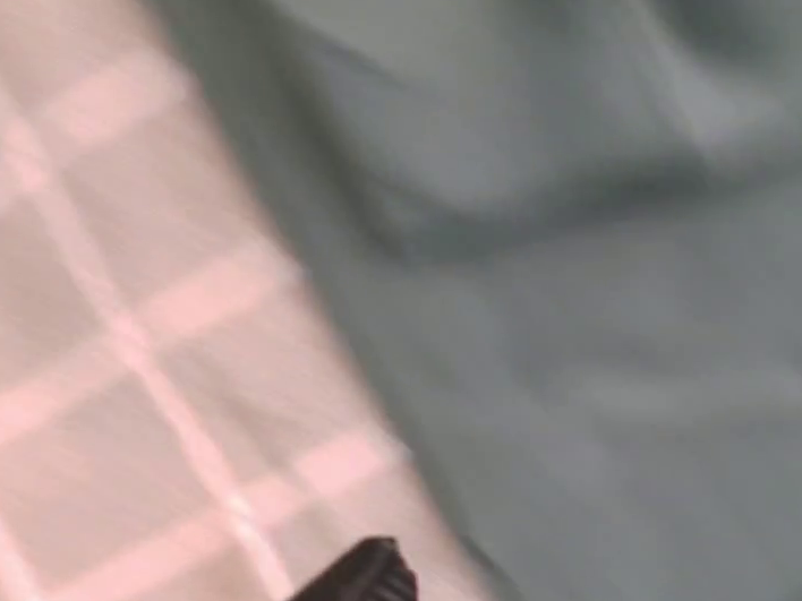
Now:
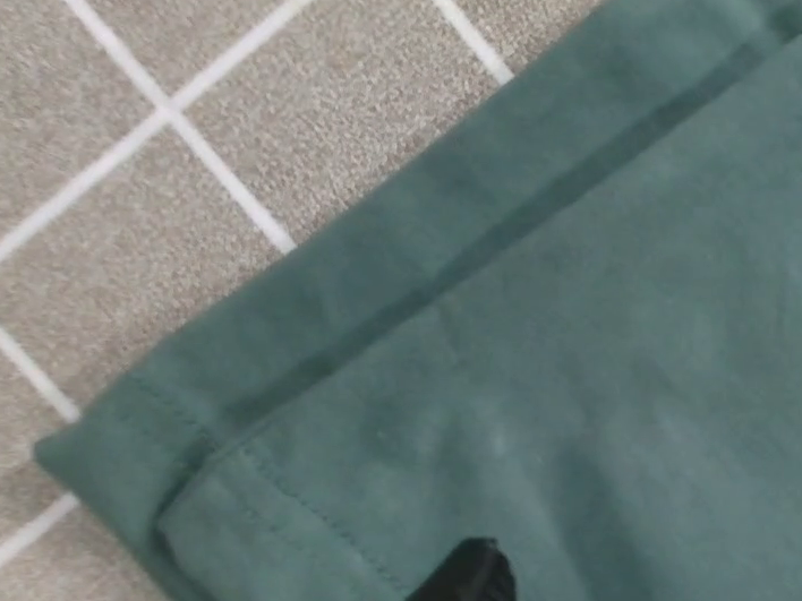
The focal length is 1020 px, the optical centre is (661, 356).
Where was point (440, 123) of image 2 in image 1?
out of view
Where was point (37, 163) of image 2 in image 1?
out of view
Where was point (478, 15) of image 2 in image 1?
out of view
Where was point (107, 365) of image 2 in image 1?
out of view
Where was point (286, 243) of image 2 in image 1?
out of view
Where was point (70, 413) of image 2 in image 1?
out of view
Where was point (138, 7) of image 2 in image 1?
out of view
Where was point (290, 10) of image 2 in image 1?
out of view
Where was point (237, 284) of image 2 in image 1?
out of view
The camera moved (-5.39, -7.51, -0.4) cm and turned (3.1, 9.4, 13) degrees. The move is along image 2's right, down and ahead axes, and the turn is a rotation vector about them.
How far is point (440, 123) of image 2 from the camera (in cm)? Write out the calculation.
In image 1: out of view, so can't triangulate
Depth ≈ 17.6 cm
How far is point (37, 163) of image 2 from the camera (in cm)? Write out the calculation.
In image 1: out of view, so can't triangulate
Depth ≈ 17.3 cm
